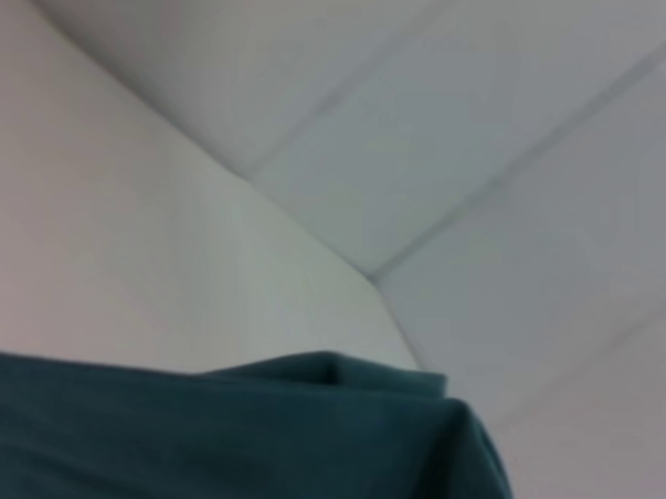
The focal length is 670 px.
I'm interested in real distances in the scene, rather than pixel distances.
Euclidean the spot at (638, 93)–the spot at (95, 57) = 83.8 cm
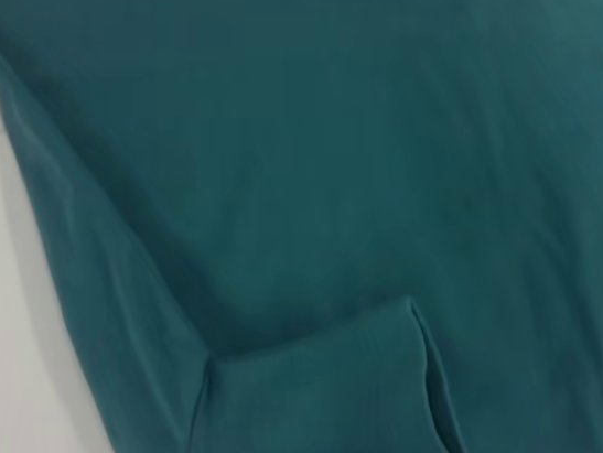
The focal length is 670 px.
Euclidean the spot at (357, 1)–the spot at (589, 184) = 16.6 cm
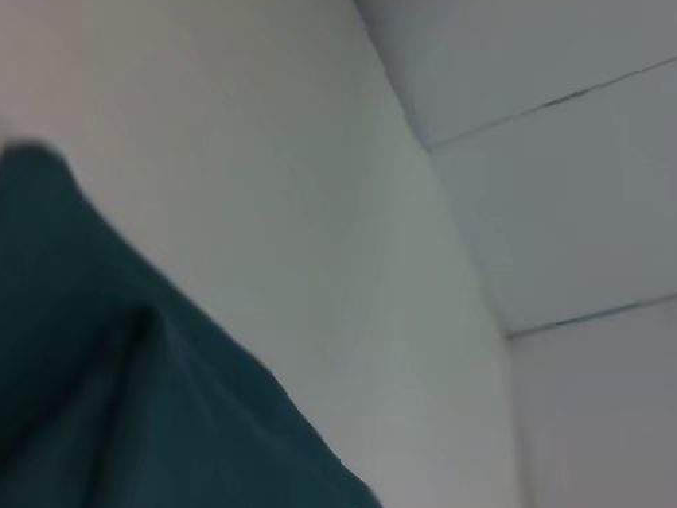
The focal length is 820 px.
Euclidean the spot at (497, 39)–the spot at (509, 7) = 3.8 cm
